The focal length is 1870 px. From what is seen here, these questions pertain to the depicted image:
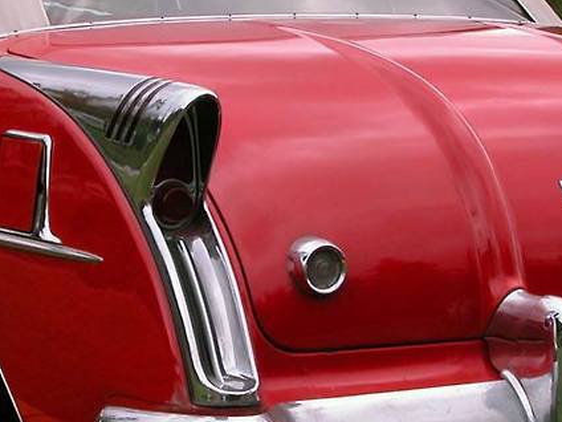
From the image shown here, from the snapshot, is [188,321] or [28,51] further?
[28,51]

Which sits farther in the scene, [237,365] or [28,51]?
[28,51]

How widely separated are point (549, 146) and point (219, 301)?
2.74 feet

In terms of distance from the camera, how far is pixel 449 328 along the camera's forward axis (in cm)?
349

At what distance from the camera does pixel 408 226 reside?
3498 mm

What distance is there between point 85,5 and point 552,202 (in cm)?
131

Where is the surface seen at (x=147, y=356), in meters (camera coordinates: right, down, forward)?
(-0.23, 0.25, 3.25)

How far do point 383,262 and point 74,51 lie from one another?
91 cm

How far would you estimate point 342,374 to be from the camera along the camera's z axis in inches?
133

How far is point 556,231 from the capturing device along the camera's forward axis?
11.8 ft

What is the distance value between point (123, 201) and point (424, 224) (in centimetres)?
58

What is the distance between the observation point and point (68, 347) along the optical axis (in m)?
3.40

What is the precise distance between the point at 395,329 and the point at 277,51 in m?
0.79

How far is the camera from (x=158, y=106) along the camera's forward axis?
3.27 meters

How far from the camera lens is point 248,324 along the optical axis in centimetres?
328

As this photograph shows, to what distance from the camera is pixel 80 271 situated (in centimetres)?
337

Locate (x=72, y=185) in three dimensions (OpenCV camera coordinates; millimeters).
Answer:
(-381, -47, 3408)

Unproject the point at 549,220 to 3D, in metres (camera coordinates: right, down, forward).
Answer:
(0.51, 0.02, 3.61)

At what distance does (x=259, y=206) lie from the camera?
3402 mm

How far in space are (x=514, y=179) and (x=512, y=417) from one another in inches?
19.7
